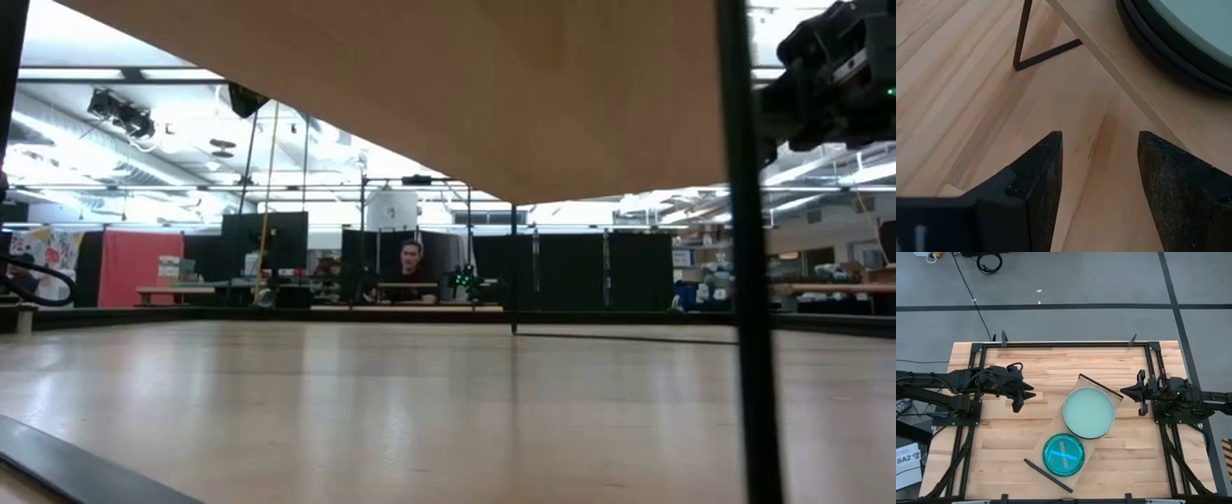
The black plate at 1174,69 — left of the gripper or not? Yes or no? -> no
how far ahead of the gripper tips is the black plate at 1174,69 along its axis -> 12.7 cm
